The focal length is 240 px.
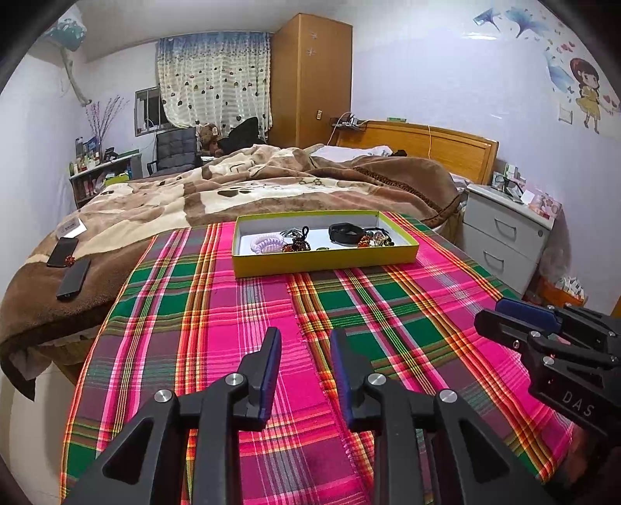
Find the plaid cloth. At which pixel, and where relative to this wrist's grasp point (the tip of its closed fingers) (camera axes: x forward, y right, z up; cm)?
(186,318), offset (10.9, -13.6, -1.7)

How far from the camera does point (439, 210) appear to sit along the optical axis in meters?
0.804

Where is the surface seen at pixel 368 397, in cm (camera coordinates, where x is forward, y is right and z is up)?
(7.3, 2.1, -4.4)

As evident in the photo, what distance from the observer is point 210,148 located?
2100 millimetres

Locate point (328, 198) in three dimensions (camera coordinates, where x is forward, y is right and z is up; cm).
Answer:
(81.4, 7.3, 25.9)

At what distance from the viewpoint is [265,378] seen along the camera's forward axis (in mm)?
81

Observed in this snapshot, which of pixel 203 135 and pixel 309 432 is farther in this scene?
pixel 203 135

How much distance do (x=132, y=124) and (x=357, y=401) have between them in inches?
116.72

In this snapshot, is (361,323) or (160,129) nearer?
(361,323)

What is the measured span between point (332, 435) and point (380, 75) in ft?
7.396

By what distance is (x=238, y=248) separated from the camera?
14.52 inches

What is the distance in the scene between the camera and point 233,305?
0.265 meters

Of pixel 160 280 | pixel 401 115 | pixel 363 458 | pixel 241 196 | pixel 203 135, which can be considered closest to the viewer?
pixel 363 458

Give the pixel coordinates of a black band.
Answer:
(345,232)

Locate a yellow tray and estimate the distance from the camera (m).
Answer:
(326, 264), 0.328 m

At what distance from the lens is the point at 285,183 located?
3.376 feet

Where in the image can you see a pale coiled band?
(266, 242)

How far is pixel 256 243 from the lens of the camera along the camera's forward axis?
0.392m

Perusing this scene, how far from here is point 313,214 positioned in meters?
0.443

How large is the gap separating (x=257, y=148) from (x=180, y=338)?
57.76 inches

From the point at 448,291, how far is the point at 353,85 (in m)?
2.318
